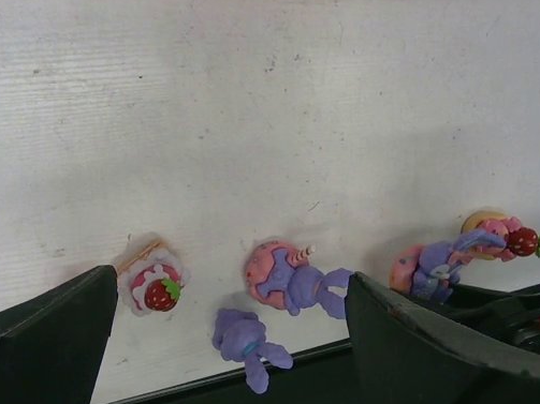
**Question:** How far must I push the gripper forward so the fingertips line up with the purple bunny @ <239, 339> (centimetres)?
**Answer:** Approximately 6.2 cm.

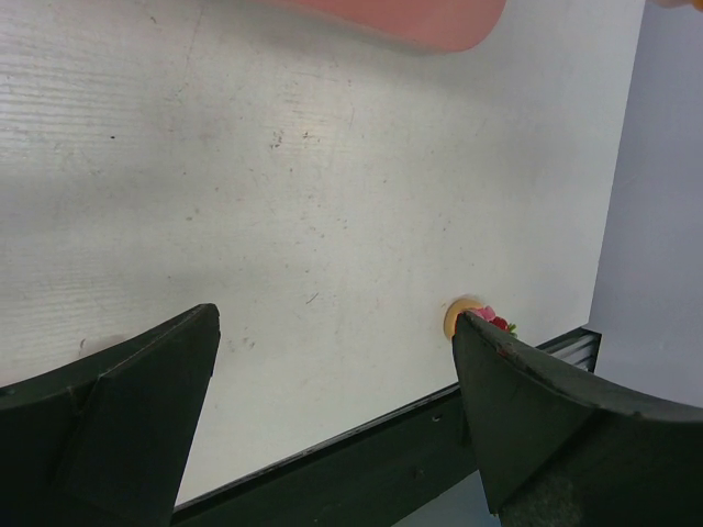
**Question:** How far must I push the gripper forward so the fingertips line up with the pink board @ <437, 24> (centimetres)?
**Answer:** Approximately 28.6 cm.

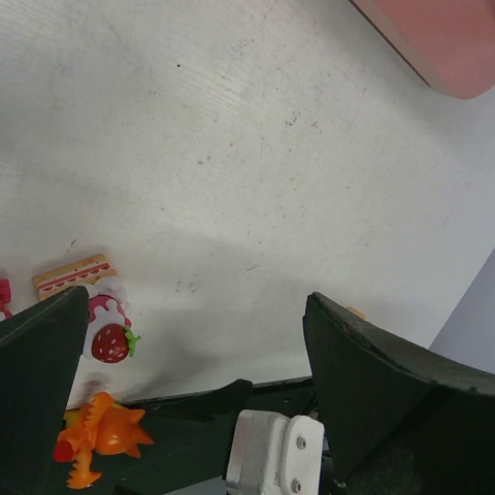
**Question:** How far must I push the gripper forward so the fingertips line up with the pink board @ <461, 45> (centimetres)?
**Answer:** Approximately 25.7 cm.

